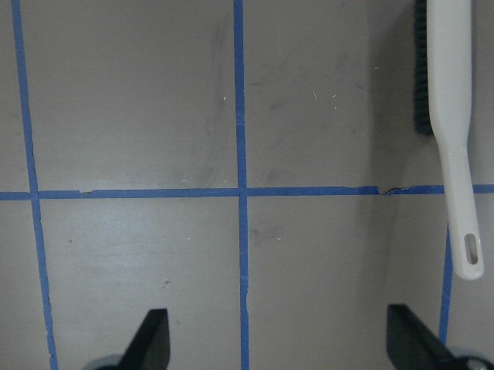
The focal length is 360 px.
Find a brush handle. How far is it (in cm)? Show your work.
Location: (458, 189)
Edges: (454, 148), (470, 279)
Apparent size = sqrt((470 - 454)**2 + (279 - 148)**2) = 132 px
Actual size ~ 12.1 cm
Distance from the camera = focal length * actual size / apparent size = 360 * 12.1 / 132 = 33.0 cm
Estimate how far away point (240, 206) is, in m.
0.413
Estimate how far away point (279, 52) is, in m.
0.384
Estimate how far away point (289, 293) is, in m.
0.428
